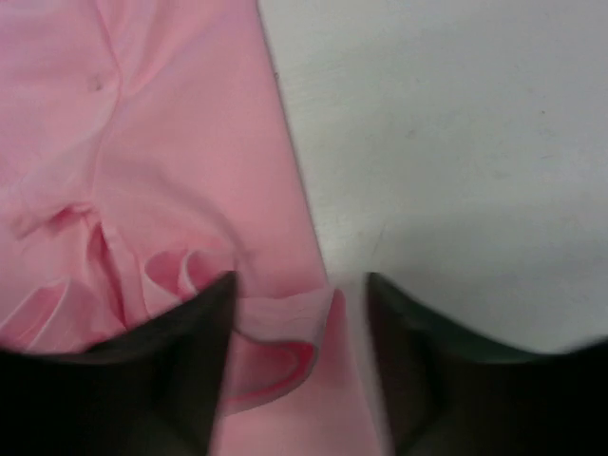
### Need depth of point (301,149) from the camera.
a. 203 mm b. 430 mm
a. 203 mm

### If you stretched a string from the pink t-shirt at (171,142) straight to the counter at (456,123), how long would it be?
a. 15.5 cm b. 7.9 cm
a. 15.5 cm

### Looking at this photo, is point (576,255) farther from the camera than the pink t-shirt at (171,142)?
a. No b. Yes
a. No

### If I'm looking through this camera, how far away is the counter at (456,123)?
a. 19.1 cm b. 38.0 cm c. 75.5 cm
a. 19.1 cm

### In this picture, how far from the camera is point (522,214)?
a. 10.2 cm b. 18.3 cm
b. 18.3 cm

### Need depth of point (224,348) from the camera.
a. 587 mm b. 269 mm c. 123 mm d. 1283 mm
c. 123 mm

